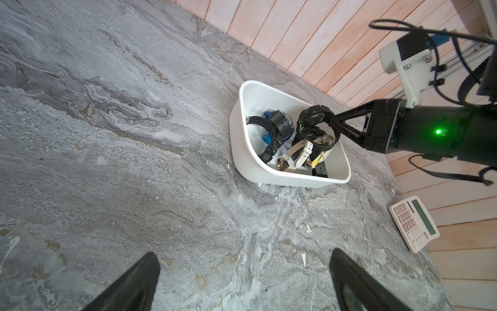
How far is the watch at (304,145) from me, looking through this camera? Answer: 0.297 m
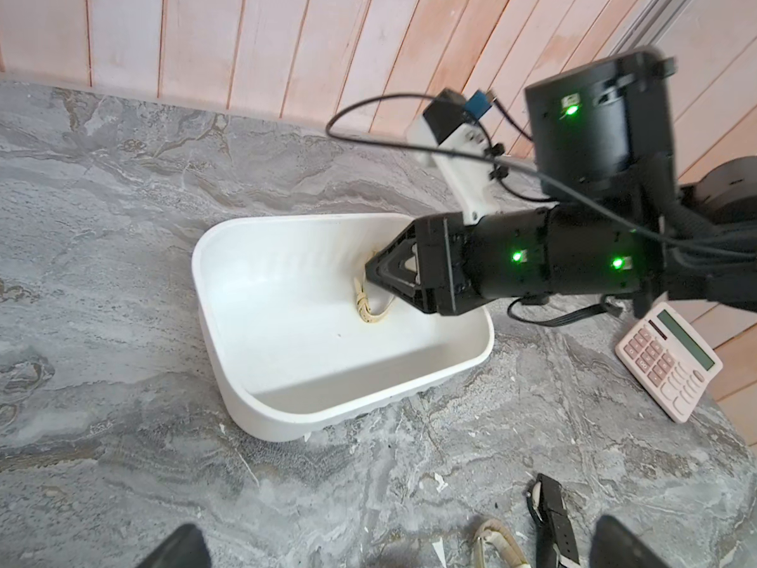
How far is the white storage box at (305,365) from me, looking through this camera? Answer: 0.349 m
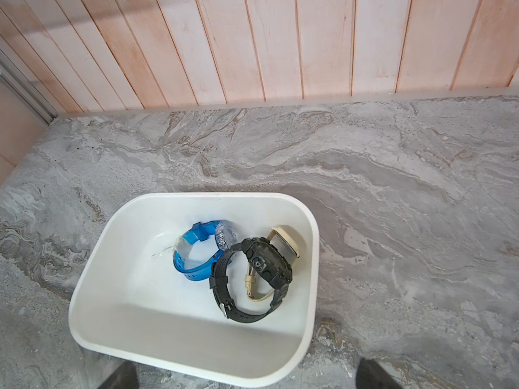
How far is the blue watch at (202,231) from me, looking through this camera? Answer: 0.340 m
